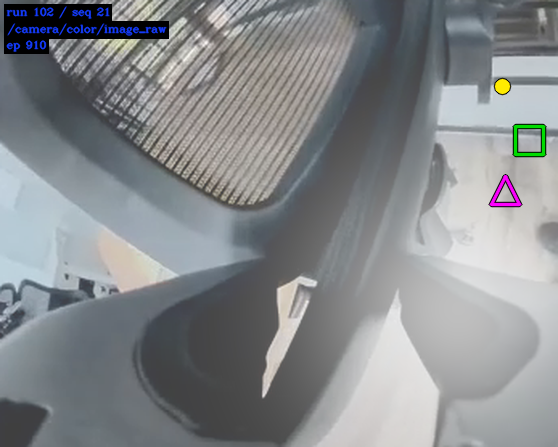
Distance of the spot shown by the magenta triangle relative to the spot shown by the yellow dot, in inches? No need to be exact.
~18 inches
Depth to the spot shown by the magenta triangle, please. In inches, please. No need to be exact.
28 inches, roughly.
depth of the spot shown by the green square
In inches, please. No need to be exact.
Somewhere near 25 inches.
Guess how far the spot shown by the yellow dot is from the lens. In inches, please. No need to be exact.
Around 24 inches.
